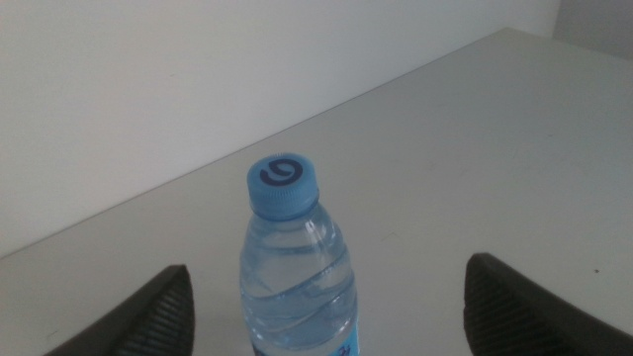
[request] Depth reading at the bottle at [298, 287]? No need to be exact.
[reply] around 23 cm
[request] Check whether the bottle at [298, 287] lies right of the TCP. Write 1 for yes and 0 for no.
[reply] 0
